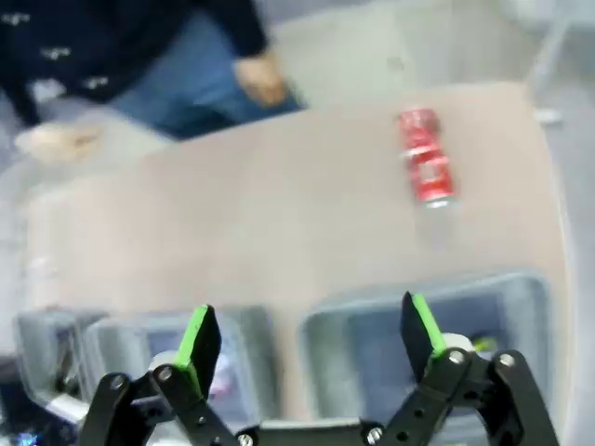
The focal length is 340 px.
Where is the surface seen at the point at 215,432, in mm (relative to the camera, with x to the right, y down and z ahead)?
(-21, 52, 75)

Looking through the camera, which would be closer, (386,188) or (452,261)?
(452,261)

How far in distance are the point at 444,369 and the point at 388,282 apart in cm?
36.2

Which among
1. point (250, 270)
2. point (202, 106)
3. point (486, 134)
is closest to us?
point (486, 134)

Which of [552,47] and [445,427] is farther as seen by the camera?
[552,47]

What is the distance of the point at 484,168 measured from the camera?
415 millimetres

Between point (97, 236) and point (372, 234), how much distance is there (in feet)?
1.912

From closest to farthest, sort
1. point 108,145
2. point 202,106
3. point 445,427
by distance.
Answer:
1. point 445,427
2. point 202,106
3. point 108,145

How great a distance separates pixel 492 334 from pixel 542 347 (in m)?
0.076

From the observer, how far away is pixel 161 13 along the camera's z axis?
40.8 centimetres

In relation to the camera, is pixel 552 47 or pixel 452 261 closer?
pixel 452 261

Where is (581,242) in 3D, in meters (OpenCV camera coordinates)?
(1.134, 0.053, 1.009)

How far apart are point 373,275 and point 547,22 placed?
172.4cm

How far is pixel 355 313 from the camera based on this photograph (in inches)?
17.34

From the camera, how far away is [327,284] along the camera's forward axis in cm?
47.0

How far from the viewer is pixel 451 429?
1.188 feet

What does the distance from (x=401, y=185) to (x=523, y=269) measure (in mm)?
209

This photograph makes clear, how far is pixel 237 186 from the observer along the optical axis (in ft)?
1.781

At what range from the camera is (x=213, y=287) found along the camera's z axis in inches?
21.07

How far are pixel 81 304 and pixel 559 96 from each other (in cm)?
189.5

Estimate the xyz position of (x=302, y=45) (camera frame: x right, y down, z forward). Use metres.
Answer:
(0.025, -0.982, 1.626)

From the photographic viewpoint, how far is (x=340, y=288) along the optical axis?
18.21 inches

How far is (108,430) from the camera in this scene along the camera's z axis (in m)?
0.071
